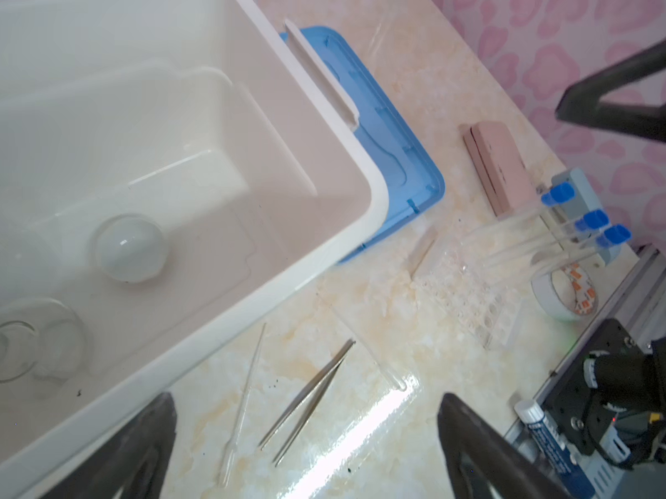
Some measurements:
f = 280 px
- Counting pixel columns from the left edge, does the white bin at 94,111 come before the middle column?
- yes
- Seen through the back of a slide of this image, which side holds the white bin at 94,111, left or right?
- right
